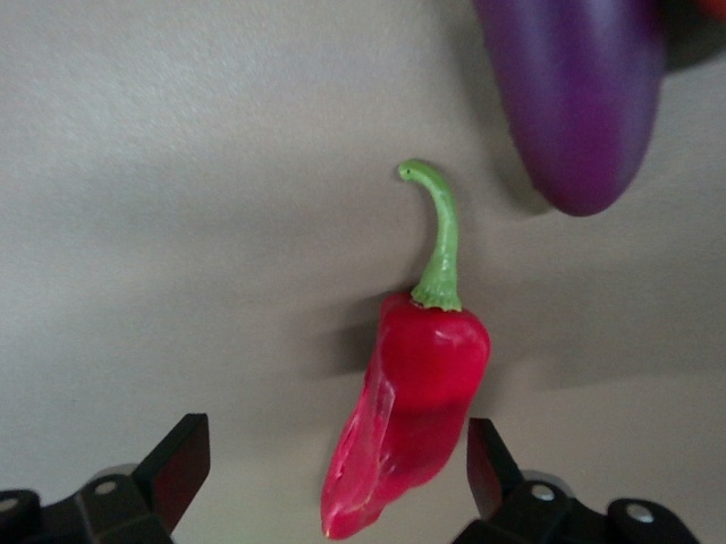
1. How far am I from the chili at 410,414, measured at the fingertips? [mm] Leave out the unit.
34
2. The distance from the gripper fingertips to the eggplant at 573,98 is what? [mm] Leave out the unit.
135
